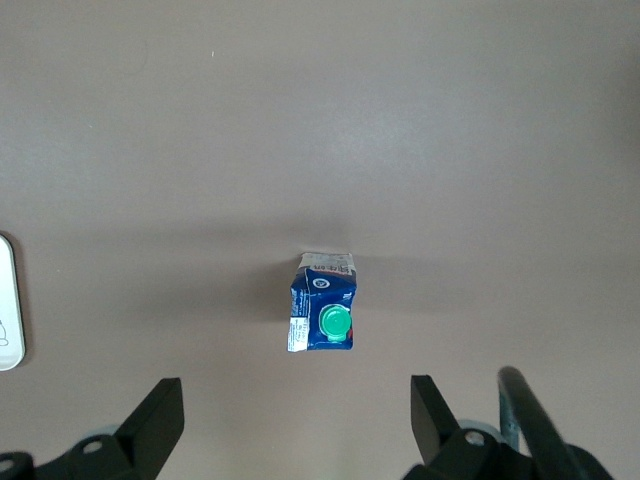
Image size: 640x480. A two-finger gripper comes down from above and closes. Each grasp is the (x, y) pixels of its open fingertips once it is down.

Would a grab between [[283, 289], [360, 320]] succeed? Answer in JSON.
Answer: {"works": true}

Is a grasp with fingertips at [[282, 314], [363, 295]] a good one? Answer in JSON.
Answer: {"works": true}

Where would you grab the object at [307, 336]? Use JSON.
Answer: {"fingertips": [[282, 307], [361, 312]]}

